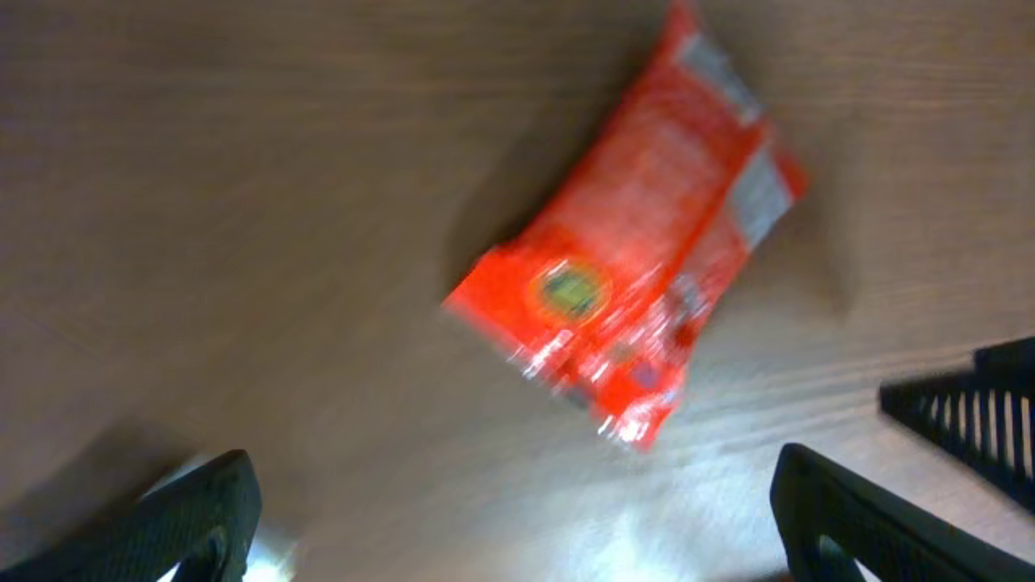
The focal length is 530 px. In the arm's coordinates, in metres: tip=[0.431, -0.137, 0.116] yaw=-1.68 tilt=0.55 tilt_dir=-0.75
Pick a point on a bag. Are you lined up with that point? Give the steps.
Bag: at (591, 296)
Going straight down, the gripper lands at: (410, 366)
Offset right in the image ≈ 0.070 m
Offset up in the image ≈ 0.029 m
Image right, in the arm's axes = (cos(yaw), sin(yaw)) = (cos(-1.68), sin(-1.68)) = (-0.109, -0.994)
Image up, in the arm's axes = (-sin(yaw), cos(yaw)) = (0.994, -0.109)
Move = offset right · image right + offset up · image up = 0.070 · (-0.109, -0.994) + 0.029 · (0.994, -0.109) = (0.021, -0.073) m
New position = tip + move = (0.431, -0.137) + (0.021, -0.073) = (0.452, -0.210) m
Length of the move = √(0.021² + (-0.073)²) = 0.076 m
Lined up (within 0.02 m)? 0.076 ≥ 0.02, so no
